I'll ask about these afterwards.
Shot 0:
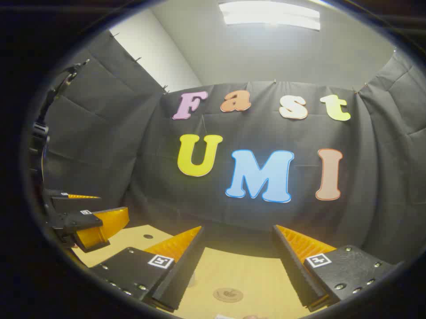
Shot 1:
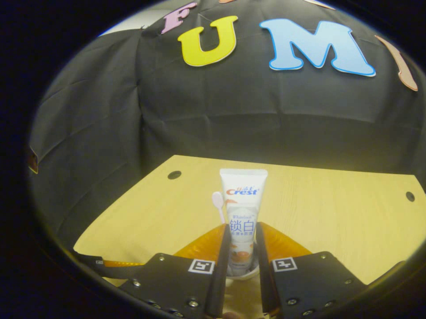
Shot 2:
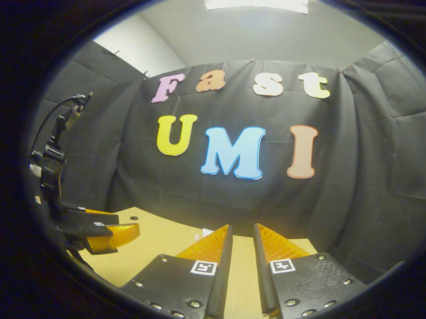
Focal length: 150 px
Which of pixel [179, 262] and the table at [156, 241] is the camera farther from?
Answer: The table at [156, 241]
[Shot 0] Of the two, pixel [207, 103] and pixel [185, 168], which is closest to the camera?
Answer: Pixel [185, 168]
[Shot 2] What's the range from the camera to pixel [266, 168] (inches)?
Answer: 25.9 in
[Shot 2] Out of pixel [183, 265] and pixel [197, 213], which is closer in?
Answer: Pixel [183, 265]
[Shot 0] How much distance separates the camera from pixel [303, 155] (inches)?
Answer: 25.1 in
